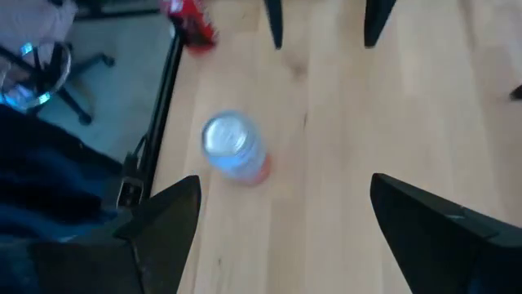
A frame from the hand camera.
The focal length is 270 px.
[INFO] left or right the canned beverage at (x=234, y=149): left
[INFO] depth at the canned beverage at (x=234, y=149): 10.9 in
